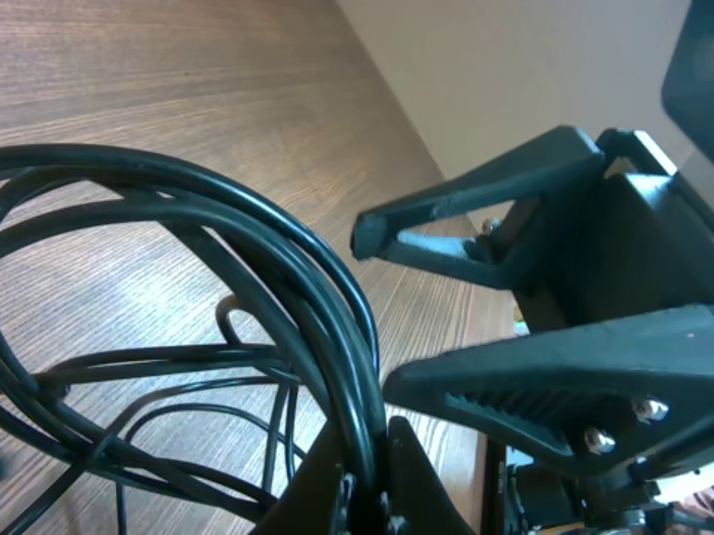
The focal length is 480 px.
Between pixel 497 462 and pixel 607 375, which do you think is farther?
pixel 497 462

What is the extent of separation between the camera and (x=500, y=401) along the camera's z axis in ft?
0.386

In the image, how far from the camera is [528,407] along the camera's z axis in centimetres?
12.0

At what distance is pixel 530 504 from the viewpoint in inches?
19.46

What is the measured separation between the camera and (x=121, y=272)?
281 mm

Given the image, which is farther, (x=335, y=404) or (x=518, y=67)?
(x=518, y=67)

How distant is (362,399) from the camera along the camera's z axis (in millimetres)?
78

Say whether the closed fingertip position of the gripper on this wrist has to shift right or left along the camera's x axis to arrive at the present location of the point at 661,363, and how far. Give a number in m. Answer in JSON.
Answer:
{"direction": "right", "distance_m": 0.063}

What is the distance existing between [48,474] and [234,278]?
19.7 cm

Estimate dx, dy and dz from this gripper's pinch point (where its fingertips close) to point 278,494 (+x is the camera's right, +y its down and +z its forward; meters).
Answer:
(-0.051, 0.108, 0.207)

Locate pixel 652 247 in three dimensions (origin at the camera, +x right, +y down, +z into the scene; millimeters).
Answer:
(79, -5, 126)

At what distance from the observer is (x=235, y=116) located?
0.440m

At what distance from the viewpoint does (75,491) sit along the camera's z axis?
8.52 inches

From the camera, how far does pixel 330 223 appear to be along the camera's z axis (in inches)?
19.58

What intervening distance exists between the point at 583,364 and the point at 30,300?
0.246 meters

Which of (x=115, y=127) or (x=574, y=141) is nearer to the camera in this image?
(x=574, y=141)

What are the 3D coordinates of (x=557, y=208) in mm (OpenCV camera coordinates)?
(64, -19, 153)

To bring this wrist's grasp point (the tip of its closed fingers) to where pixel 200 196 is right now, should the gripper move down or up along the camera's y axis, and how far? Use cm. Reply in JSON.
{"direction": "up", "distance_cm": 4.5}

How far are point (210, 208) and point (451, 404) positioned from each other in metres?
0.073

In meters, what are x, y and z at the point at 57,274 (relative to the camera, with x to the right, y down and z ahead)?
(-0.154, 0.003, 0.252)

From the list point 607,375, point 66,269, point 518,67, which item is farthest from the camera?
point 518,67

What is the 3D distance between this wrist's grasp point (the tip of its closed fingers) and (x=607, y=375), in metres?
0.054

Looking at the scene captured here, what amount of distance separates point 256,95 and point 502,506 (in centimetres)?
48.6

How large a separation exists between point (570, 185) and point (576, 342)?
0.202 ft

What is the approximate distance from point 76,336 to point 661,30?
855 millimetres

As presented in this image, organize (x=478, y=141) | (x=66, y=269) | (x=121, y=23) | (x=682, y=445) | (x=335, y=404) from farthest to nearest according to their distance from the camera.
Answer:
(x=478, y=141) → (x=121, y=23) → (x=66, y=269) → (x=682, y=445) → (x=335, y=404)

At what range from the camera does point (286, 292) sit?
0.079 metres
